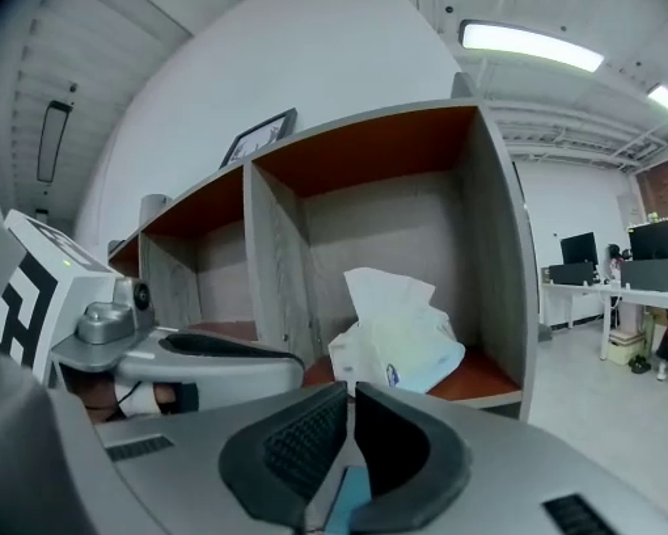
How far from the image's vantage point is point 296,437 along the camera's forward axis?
57mm

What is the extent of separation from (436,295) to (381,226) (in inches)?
5.04

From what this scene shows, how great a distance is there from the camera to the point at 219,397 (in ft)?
0.257

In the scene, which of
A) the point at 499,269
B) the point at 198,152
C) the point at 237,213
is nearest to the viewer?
the point at 499,269

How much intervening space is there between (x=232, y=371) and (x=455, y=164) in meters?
0.329

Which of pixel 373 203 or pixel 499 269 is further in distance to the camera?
pixel 373 203

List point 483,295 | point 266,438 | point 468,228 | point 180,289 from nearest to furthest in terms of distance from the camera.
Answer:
point 266,438
point 483,295
point 468,228
point 180,289

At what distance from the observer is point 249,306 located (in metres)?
0.363

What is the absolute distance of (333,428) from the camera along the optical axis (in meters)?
0.082

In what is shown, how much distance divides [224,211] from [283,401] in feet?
1.120

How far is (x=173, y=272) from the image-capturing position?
1.209 feet

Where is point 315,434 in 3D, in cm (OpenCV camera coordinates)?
(-1.0, 7.1, 6.8)

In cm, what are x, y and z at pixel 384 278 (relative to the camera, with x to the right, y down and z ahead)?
(5.1, 1.1, 19.5)

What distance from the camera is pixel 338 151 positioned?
212mm

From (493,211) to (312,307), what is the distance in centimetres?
26.4

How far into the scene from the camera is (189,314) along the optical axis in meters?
0.386

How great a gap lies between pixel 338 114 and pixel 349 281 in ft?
1.040

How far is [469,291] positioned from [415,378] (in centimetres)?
16.3

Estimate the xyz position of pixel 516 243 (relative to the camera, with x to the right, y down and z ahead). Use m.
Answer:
(0.147, -0.023, 0.123)

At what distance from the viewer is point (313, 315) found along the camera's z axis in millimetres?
299

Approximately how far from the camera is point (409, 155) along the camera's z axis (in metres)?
0.222

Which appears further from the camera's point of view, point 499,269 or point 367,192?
point 367,192
